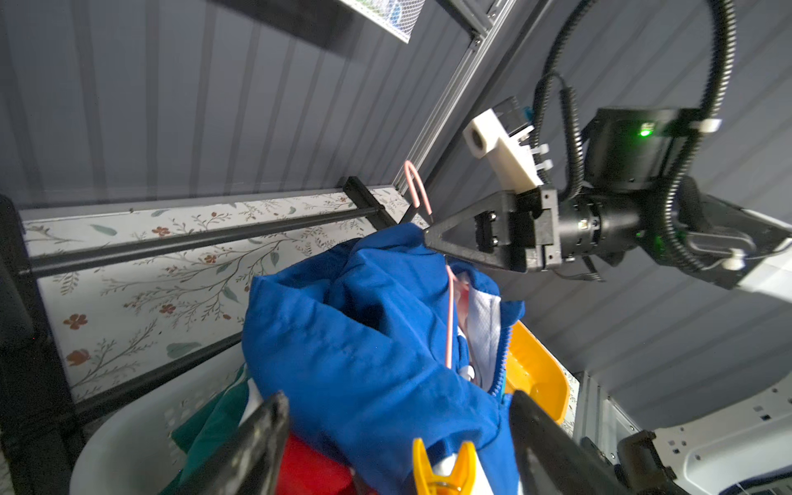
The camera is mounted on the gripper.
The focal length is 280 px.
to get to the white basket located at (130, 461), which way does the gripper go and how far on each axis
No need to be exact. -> Left: 178mm, down: 116mm, forward: 43mm
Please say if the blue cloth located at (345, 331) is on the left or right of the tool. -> Left
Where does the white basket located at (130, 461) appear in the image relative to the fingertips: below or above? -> Below
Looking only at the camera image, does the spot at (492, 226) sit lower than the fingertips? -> No
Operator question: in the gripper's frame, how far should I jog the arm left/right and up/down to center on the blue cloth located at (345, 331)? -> Left: 32mm, down: 37mm
